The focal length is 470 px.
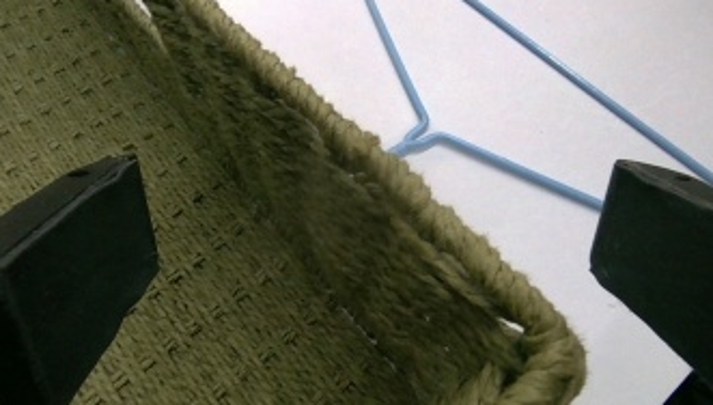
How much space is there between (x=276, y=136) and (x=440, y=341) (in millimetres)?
69

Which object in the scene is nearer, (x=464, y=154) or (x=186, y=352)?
(x=186, y=352)

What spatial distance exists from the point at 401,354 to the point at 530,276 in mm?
91

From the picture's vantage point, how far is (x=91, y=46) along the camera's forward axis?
0.880 ft

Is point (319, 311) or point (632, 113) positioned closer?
point (319, 311)

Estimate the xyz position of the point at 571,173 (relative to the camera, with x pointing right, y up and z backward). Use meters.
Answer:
(0.114, 0.015, -0.251)

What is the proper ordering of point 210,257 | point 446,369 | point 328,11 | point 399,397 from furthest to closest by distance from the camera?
point 328,11 → point 210,257 → point 399,397 → point 446,369

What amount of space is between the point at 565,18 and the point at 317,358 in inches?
10.93

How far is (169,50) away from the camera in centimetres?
16.0

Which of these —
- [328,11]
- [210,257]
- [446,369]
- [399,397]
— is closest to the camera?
[446,369]

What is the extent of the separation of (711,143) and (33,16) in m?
0.41

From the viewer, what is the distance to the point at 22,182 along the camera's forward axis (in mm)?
219

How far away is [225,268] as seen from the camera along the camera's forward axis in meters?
0.20

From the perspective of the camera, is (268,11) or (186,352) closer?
(186,352)

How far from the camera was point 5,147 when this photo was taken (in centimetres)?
22.9

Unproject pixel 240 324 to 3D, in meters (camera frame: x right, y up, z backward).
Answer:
(-0.048, -0.051, -0.191)

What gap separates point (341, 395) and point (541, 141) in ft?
0.57

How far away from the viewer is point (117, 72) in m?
0.26

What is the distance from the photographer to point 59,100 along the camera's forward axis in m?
0.25

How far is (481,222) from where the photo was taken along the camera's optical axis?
231mm

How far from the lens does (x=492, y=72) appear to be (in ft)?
0.94

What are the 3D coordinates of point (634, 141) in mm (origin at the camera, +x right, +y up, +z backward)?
(157, 34, -267)

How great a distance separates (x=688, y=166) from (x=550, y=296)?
122mm
